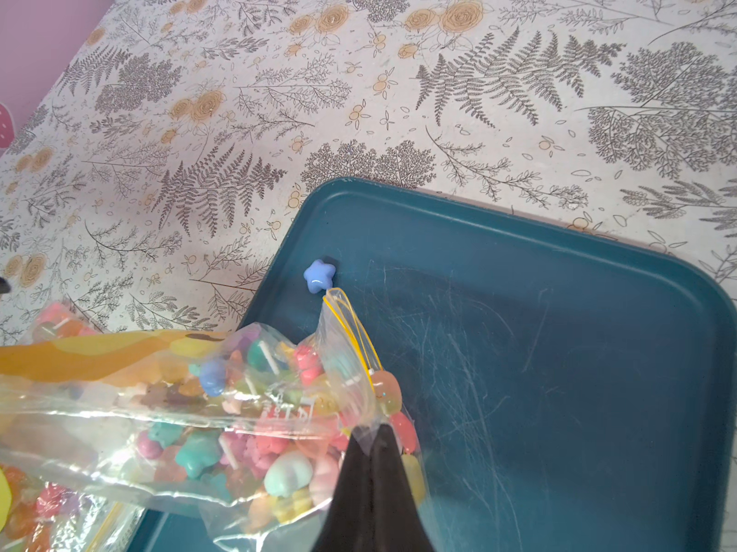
Work out how far the spot at pixel column 691, row 398 is from the camera's viewpoint. Answer: 15.3 centimetres
Work out how far the spot at pixel column 239, row 252 is from the camera's viewpoint. Answer: 27.5 centimetres
Work out how far the spot at pixel column 431, row 368 is from the camera's viewpoint. Answer: 18.9 centimetres
Work out how far the spot at pixel column 669, row 123 is from the camera's viewpoint. Answer: 20.3 centimetres
